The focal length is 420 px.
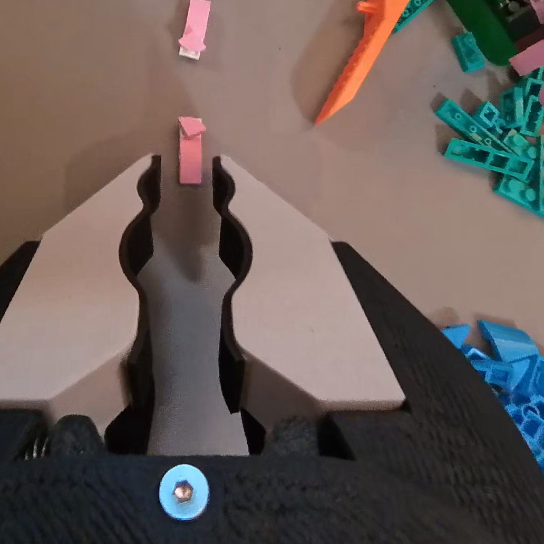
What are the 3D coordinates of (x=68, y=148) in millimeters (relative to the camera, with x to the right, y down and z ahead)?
(-74, -45, 139)

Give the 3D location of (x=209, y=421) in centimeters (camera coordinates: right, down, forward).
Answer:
(-2.4, 5.1, 16.0)

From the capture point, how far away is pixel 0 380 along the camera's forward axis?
0.063 meters

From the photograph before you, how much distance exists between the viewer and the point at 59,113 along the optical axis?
0.137 meters

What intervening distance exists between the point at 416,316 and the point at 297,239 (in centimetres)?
2.8

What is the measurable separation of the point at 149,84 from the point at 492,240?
15.2 centimetres

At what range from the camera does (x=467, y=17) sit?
0.185m

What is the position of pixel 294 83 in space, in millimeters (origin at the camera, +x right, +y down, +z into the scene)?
(9, -77, 166)

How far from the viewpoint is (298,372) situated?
7.4cm

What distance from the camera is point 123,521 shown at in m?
0.051

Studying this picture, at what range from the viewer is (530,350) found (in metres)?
0.191

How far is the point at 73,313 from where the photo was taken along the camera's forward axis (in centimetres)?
7.5

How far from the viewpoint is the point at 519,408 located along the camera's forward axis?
184mm

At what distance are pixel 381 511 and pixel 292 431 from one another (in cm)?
1.3

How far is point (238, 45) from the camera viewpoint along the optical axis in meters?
0.158
